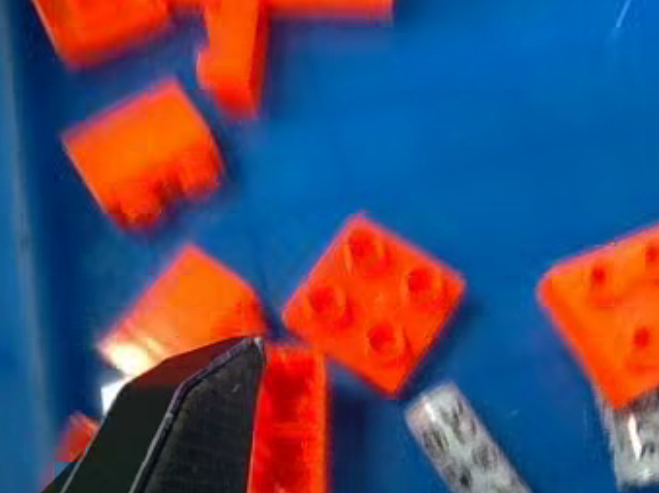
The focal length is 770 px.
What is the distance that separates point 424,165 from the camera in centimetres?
18.5

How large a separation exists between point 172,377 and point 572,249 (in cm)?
12.0

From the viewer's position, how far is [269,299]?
0.17 meters

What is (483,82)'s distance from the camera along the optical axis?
0.20 meters

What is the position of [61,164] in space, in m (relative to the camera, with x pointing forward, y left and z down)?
(0.185, 0.062, -0.019)

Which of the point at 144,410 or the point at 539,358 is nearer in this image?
the point at 144,410

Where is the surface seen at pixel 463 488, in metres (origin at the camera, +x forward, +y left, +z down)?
(0.141, -0.025, 0.046)

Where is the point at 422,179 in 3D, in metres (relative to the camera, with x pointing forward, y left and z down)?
(0.183, -0.022, -0.016)

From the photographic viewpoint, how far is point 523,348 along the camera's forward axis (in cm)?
16.4

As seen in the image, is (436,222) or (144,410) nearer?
(144,410)

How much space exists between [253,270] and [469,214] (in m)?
0.05

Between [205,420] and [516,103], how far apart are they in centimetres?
14.0

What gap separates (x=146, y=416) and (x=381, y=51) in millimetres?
147

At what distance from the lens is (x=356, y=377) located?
16.0 cm

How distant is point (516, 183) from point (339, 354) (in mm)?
62

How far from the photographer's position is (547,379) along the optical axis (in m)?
0.16

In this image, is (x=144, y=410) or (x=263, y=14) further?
(x=263, y=14)

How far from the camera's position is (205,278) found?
16.1 cm

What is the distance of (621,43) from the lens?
0.20 metres

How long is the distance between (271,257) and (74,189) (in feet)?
0.16

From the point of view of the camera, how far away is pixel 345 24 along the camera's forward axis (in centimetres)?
20.2
